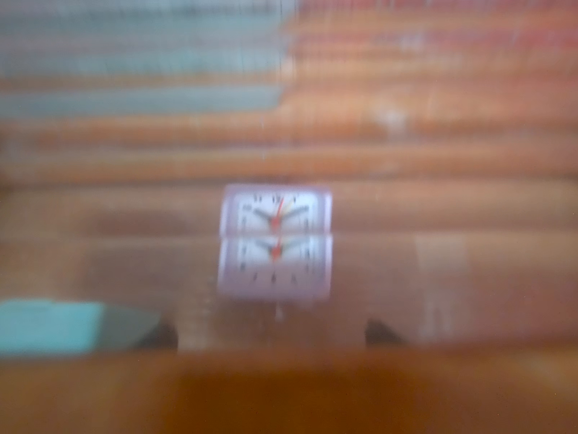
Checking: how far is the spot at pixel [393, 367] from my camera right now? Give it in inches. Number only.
3.2

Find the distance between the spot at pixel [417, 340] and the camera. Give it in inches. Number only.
6.6

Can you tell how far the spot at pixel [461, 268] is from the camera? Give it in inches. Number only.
7.4

